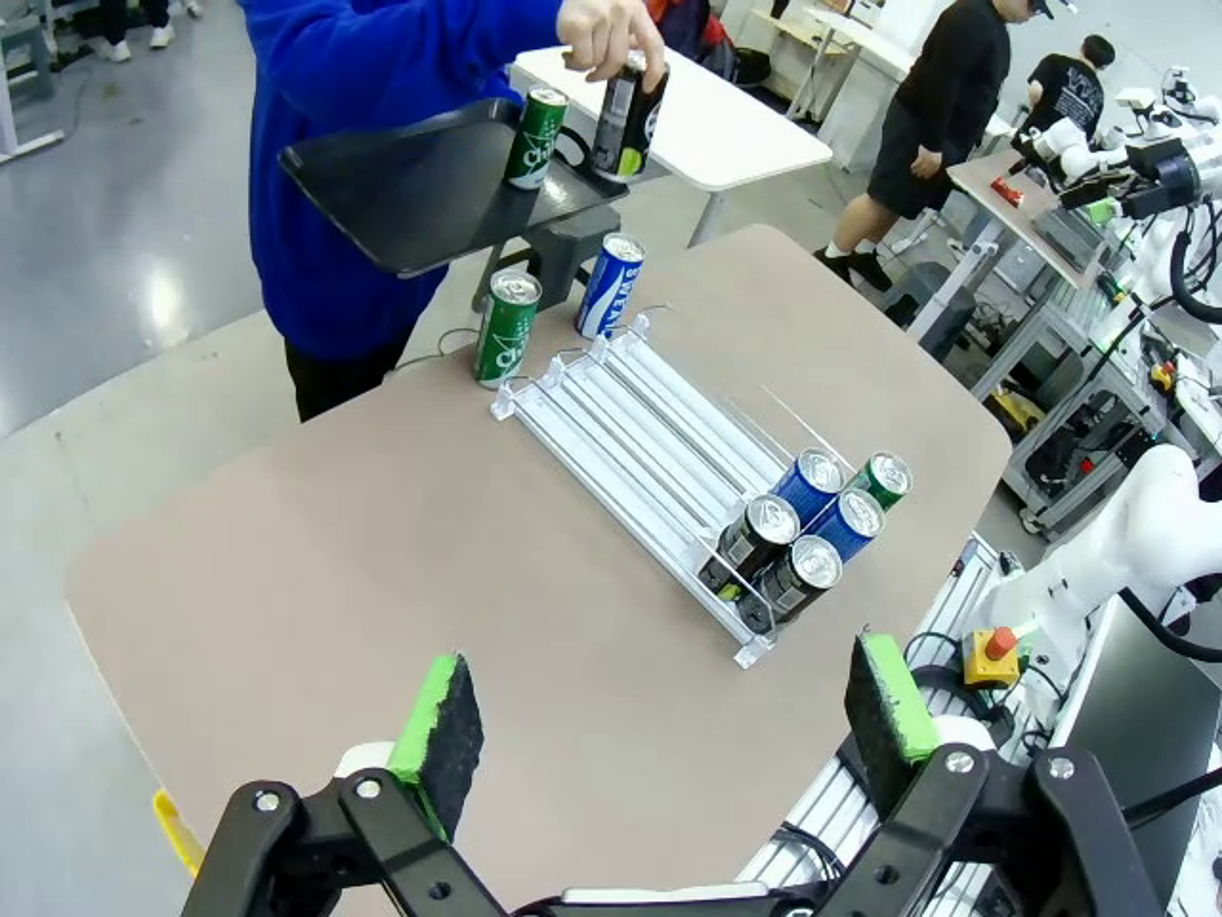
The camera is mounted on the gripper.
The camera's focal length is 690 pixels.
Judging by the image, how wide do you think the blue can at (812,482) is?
61 millimetres

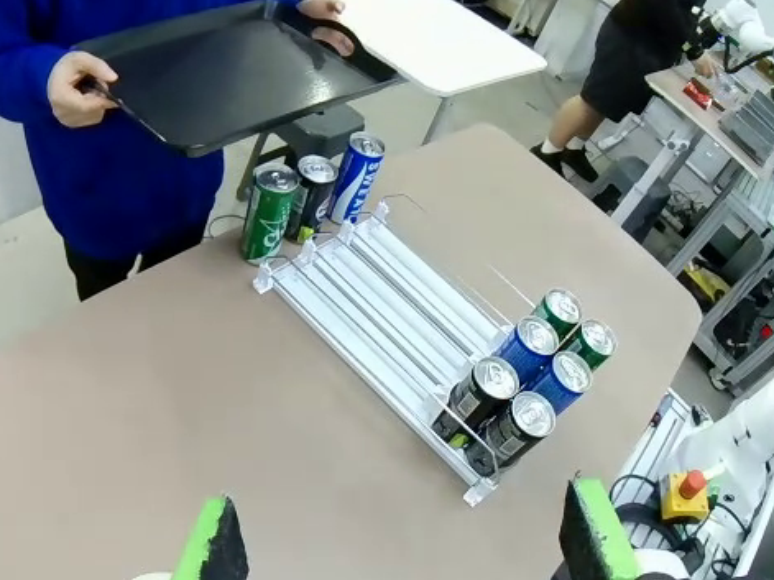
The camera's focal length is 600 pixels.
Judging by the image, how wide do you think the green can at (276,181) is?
49 millimetres

